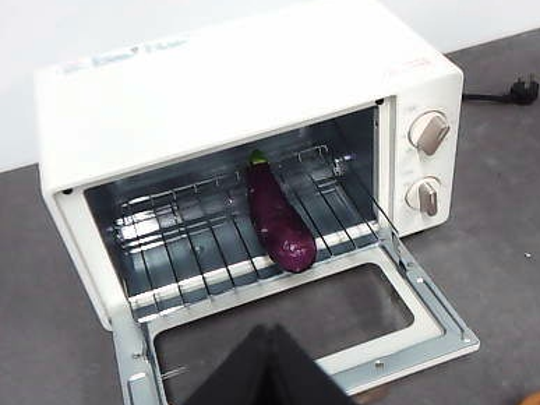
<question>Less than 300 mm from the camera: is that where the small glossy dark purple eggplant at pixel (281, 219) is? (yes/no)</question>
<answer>No.</answer>
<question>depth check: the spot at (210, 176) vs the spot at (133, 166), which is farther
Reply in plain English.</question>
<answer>The more distant is the spot at (210, 176).</answer>
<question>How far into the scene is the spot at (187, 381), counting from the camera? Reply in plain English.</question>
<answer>It's roughly 579 mm from the lens.</answer>
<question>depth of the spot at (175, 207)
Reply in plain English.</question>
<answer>Depth: 706 mm.</answer>
